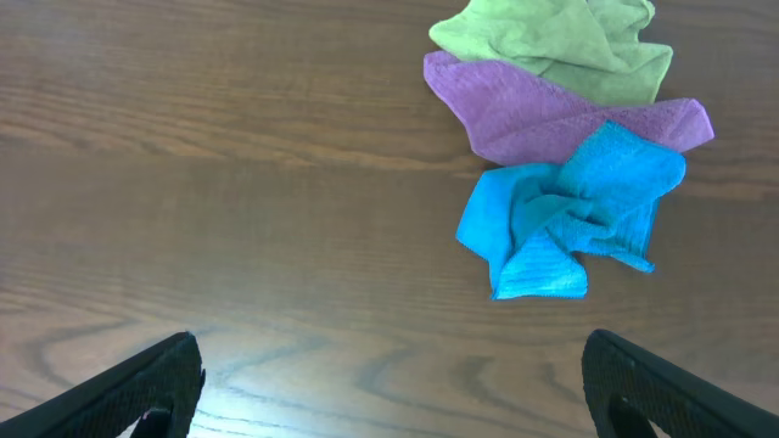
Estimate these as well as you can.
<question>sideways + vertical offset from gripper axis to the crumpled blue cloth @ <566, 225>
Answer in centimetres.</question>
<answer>Right by 15.8 centimetres, down by 8.0 centimetres</answer>
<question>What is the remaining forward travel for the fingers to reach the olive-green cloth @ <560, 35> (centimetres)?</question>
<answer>37.3 centimetres</answer>
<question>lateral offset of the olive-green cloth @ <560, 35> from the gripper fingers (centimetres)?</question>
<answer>Right by 17.6 centimetres</answer>
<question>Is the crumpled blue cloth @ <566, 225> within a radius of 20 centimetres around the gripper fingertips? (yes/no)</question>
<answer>No</answer>
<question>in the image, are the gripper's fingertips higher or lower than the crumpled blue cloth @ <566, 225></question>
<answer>Lower</answer>
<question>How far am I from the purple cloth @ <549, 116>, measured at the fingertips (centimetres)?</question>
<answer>35.5 centimetres</answer>
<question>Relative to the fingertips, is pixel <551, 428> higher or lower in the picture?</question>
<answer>Lower</answer>
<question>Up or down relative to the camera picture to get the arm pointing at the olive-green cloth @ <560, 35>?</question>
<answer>Up</answer>
